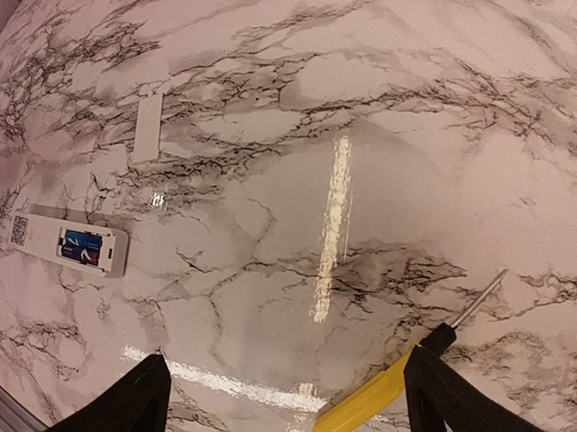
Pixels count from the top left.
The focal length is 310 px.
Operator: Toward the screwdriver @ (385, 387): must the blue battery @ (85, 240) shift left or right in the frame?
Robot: Right
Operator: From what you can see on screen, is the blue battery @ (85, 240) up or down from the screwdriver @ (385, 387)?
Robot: Up
